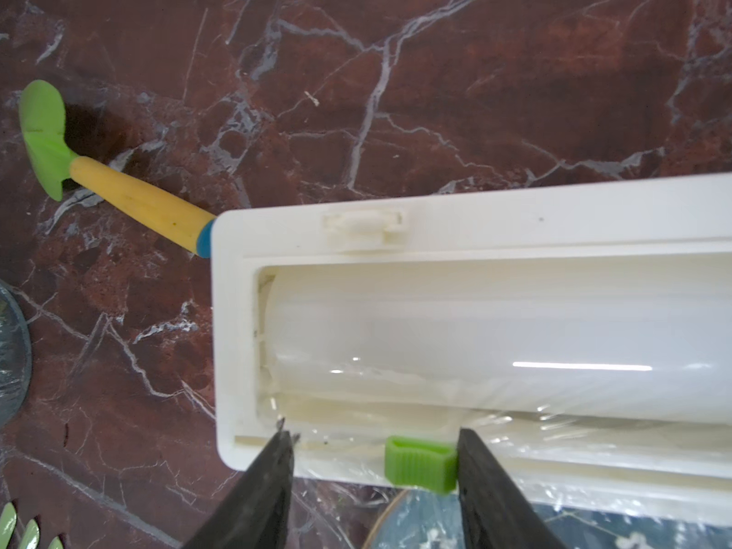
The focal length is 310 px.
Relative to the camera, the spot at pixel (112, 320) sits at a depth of 22.9 cm.
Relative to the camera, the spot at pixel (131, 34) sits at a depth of 22.0 cm.
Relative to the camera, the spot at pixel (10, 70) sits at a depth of 24.9 cm.
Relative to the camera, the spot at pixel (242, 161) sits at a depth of 20.1 cm.
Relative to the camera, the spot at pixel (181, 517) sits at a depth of 21.7 cm.
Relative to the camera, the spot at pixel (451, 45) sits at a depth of 16.9 cm.
